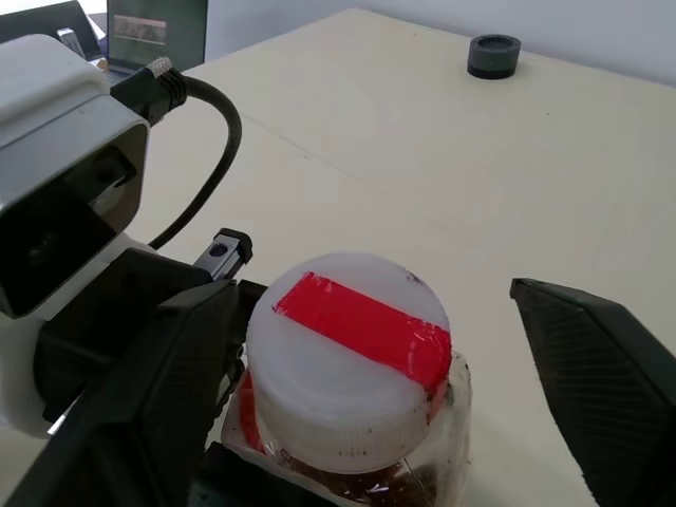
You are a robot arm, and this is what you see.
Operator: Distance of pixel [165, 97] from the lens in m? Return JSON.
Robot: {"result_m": 0.119}
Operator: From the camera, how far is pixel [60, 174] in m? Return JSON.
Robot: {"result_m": 0.085}
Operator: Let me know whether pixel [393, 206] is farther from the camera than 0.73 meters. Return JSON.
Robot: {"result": false}
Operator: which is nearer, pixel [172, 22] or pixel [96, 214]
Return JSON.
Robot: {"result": "pixel [96, 214]"}
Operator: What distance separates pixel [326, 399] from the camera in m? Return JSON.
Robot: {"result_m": 0.076}
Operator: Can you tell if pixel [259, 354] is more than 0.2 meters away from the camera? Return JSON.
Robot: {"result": false}
